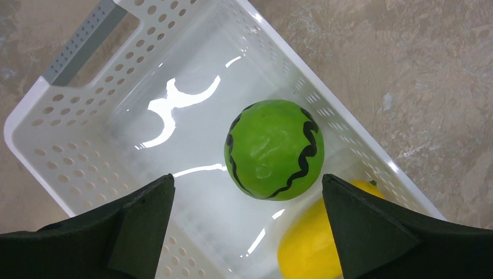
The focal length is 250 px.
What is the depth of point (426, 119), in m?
0.229
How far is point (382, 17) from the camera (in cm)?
22.4
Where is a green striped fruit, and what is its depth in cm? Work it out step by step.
Pixel: (274, 140)
Edge pixels: (274, 100), (274, 200)
Size in the image = 200 - 100 = 100 px
Actual size: about 7.4 cm
Depth = focal length * actual size / size in the image = 250 * 7.4 / 100 = 18.5 cm
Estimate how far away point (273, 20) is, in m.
0.238
